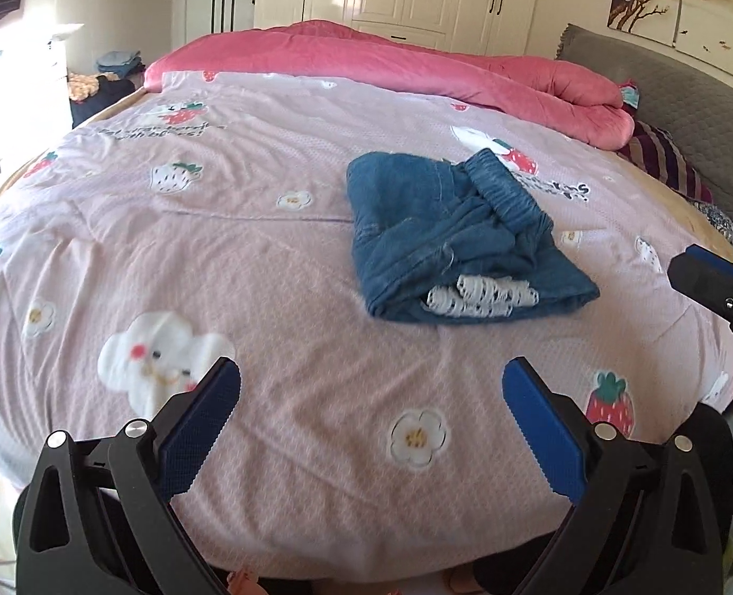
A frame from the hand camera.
Measured point to point, the pink strawberry-print bedsheet at (263, 264) and the surface at (289, 203) are 0.09 m apart.
Relative to the camera, the surface at (498, 10) sits at a depth of 1.78 m.
Going straight from the surface at (140, 225) to the surface at (372, 142) covers 0.32 m.
